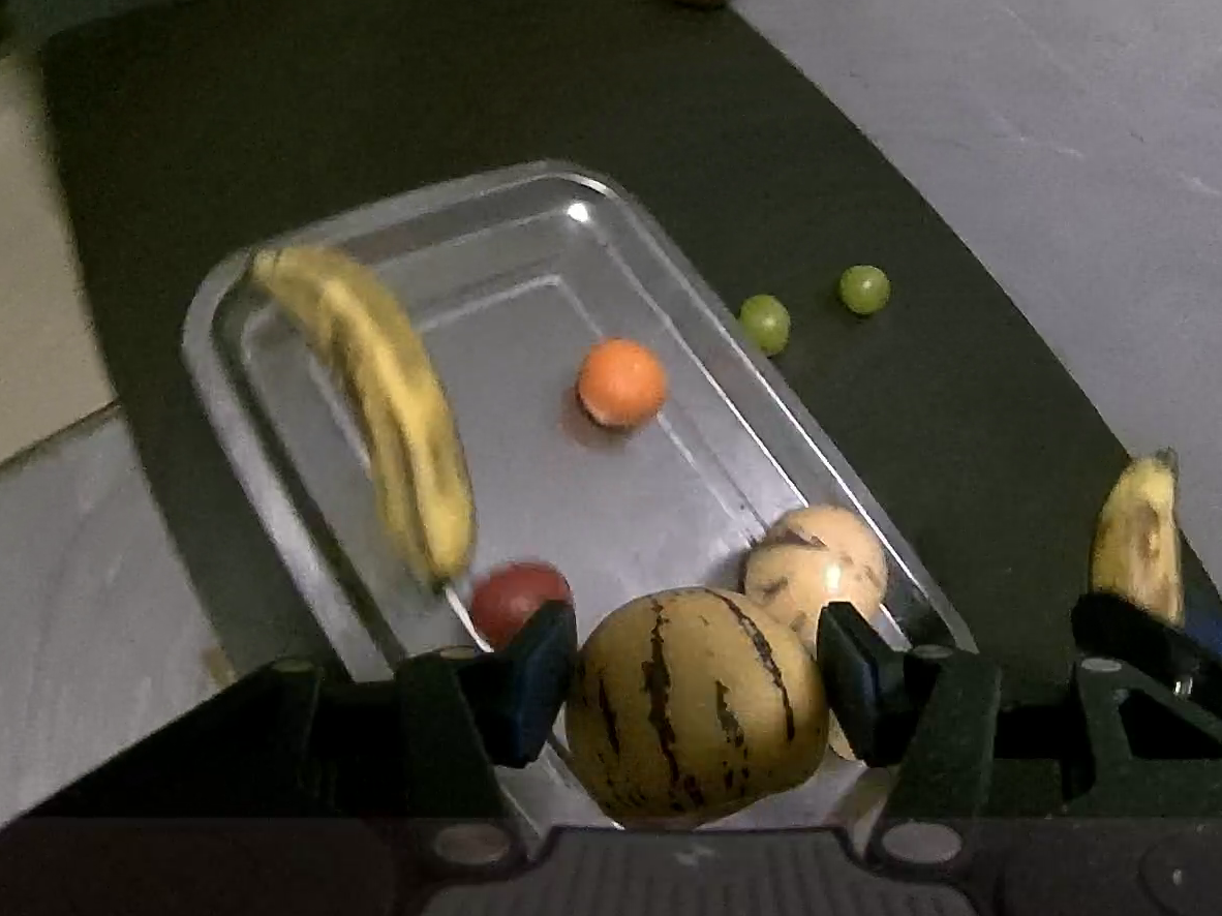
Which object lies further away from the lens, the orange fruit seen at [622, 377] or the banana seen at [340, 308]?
The orange fruit

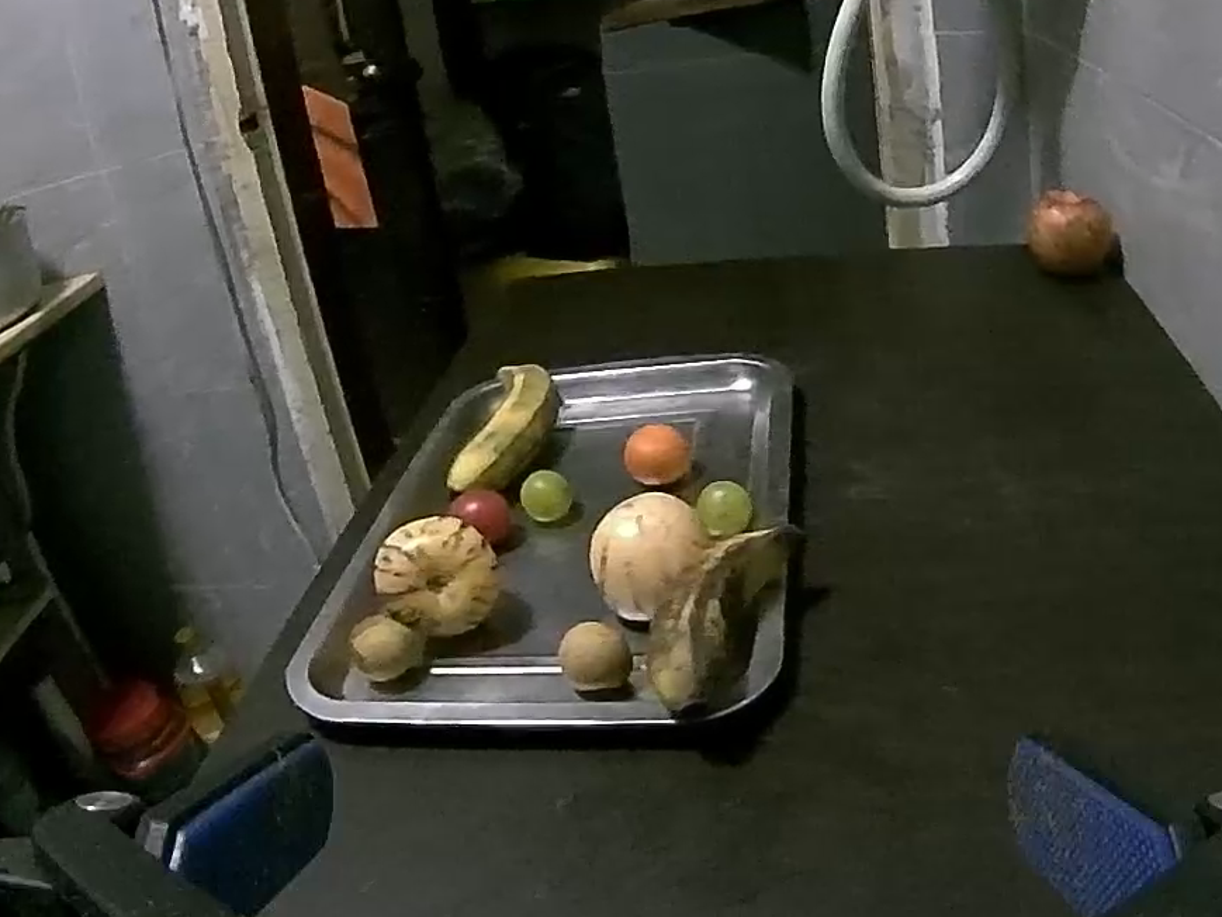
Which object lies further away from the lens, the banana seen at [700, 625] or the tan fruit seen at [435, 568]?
The tan fruit

